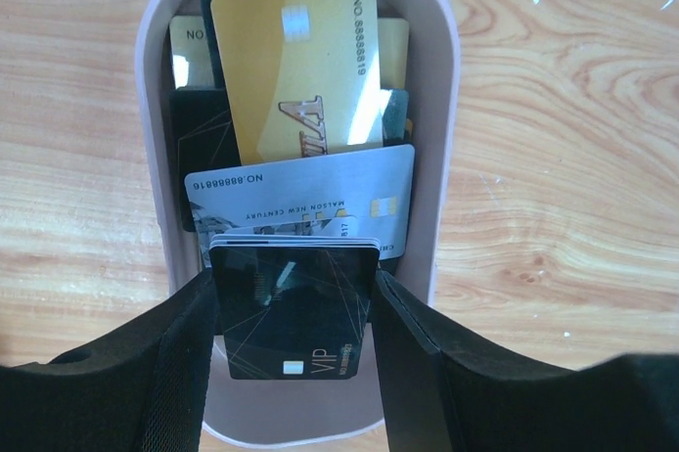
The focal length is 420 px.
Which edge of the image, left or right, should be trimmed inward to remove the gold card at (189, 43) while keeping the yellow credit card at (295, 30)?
left
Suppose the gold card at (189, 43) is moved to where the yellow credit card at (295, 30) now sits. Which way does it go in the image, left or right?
right
